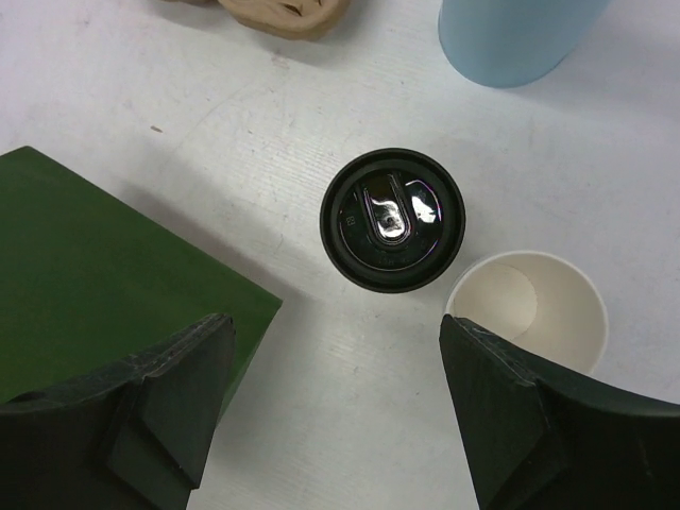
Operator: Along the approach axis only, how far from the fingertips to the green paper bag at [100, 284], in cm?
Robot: 6.4 centimeters
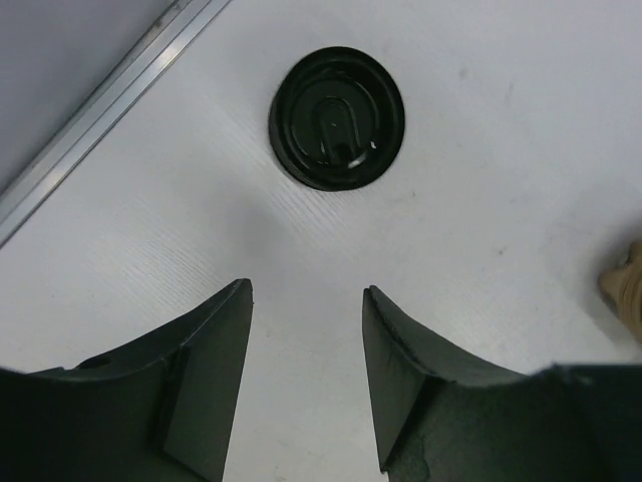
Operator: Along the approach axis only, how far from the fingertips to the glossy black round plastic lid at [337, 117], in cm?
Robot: 16.0 centimeters
